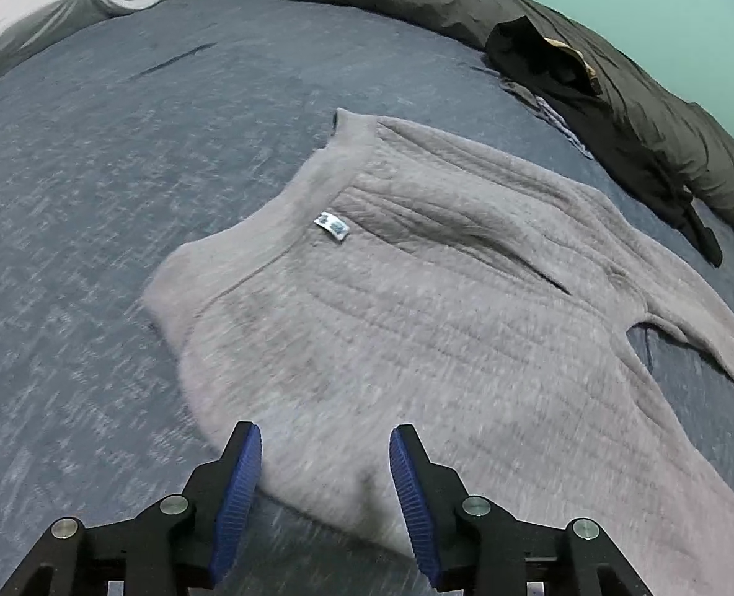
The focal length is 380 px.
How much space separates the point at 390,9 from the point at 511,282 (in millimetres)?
804

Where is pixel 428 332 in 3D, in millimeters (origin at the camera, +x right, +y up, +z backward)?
(40, -22, -241)

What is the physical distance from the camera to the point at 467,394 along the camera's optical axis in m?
0.22

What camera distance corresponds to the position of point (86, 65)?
1.213 feet

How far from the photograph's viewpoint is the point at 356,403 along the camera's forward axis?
20.1 centimetres

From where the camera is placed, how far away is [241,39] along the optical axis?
0.50 metres

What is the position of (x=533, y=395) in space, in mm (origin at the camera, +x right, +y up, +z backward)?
(112, -62, -230)

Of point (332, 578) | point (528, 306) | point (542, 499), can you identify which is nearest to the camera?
point (332, 578)

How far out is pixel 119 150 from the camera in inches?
10.82

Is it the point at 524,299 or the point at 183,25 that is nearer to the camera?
the point at 524,299

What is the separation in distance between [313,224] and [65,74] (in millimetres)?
482

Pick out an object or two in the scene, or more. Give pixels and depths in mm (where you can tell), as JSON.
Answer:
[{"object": "dark blue bed", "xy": [43, 231], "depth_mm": 205}, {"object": "grey ribbed sweater", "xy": [446, 330], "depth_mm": 244}, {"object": "dark rolled duvet", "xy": [617, 43]}, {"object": "pale sheet", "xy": [12, 33]}]

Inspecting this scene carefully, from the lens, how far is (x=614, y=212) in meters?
0.38

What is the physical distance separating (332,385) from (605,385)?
0.694 feet

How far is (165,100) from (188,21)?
388 millimetres

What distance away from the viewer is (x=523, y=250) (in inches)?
11.48

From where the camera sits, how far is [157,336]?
0.636 ft

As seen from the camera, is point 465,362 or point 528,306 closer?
point 465,362
